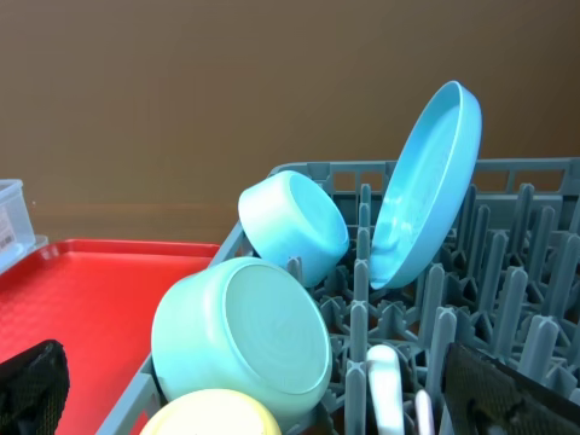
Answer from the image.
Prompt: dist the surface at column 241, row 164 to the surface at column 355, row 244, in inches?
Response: Roughly 10.2 in.

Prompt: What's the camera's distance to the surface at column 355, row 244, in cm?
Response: I'd estimate 44.9 cm.

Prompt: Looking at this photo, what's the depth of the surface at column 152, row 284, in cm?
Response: I'd say 45.0 cm.

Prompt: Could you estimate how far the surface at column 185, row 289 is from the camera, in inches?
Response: Estimated at 9.3 in.

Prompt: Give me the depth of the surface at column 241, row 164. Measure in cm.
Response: About 62.6 cm.

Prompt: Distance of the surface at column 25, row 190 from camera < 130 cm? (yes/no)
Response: yes

